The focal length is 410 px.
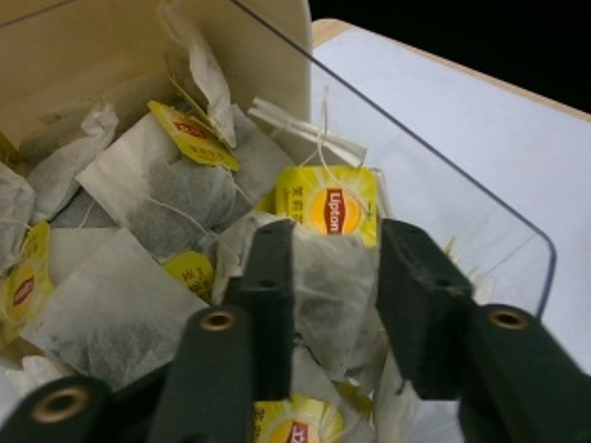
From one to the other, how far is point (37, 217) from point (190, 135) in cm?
5.5

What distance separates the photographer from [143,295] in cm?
11.3

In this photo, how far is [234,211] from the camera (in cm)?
13.8

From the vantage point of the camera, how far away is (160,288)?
11.5 cm

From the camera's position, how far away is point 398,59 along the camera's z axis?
1.451ft

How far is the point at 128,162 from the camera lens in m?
0.133

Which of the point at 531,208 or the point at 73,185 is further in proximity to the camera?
the point at 531,208

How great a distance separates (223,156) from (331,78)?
31.3 cm

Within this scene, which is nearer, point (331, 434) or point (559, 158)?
point (331, 434)

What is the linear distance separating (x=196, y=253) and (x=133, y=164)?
0.125 feet

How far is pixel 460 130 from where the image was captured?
0.360 meters

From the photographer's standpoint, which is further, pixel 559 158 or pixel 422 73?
pixel 422 73

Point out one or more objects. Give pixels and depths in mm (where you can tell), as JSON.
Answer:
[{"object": "yellow Lipton tag", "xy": [325, 204], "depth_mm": 113}, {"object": "tea bag", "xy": [329, 282]}]

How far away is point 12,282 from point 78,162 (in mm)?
42

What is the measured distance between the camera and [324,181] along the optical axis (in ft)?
0.412

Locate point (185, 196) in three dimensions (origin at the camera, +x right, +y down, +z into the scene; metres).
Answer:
(-0.035, -0.008, 0.130)

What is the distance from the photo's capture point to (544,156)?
334 mm

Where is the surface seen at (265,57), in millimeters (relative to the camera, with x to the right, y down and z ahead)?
(-11, -57, 144)
